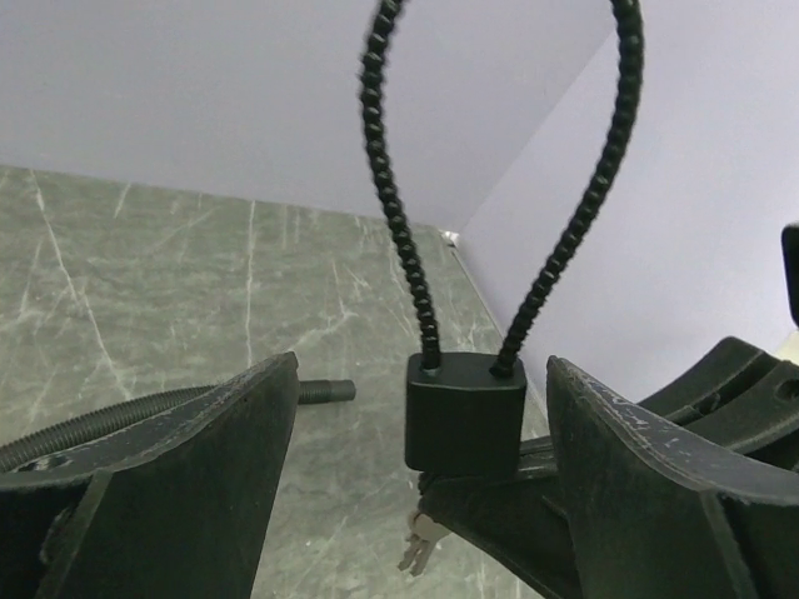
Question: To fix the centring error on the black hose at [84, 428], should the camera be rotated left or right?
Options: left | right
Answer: left

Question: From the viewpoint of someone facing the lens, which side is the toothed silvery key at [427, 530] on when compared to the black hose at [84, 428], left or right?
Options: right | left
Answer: left

